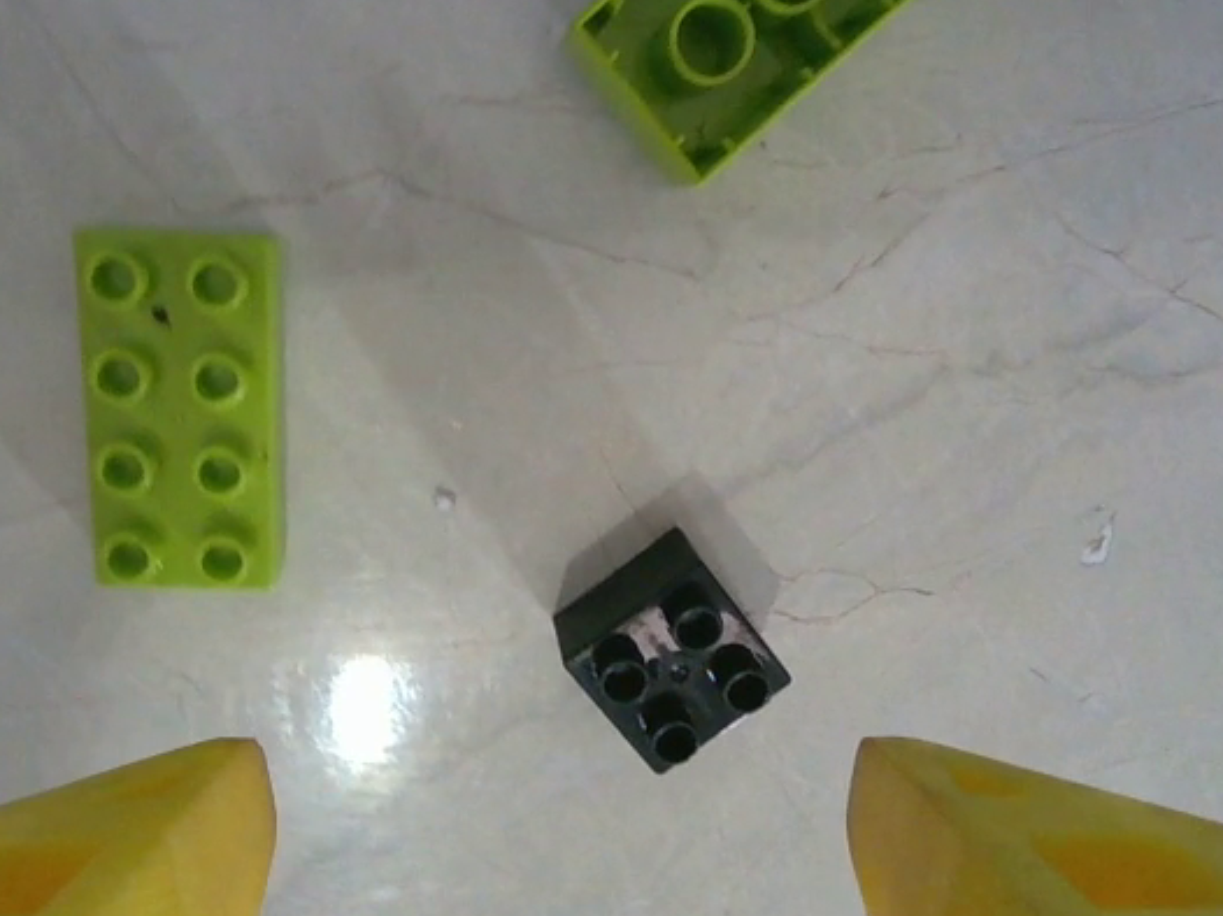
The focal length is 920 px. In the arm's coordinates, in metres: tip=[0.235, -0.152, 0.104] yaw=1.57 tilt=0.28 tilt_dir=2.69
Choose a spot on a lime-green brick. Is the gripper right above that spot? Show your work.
Lime-green brick: at (180, 310)
Going straight down, the gripper lands at: (499, 534)
Gap right in the picture ≈ -0.053 m
Gap up in the picture ≈ 0.045 m
Picture right, in the arm's axes = (cos(yaw), sin(yaw)) = (cos(1.57), sin(1.57)) = (0.001, 1.000)
Picture up, in the arm's axes = (-sin(yaw), cos(yaw)) = (-1.000, 0.001)
Move = gap right * picture right + gap up * picture up = -0.053 * (0.001, 1.000) + 0.045 * (-1.000, 0.001) = (-0.045, -0.053) m
Target = tip + move = (0.235, -0.152) + (-0.045, -0.053) = (0.190, -0.205) m
Length of the move = sqrt((-0.045)^2 + (-0.053)^2) = 0.070 m
Lined up (within 0.02 m)? 0.070 >= 0.02, so no
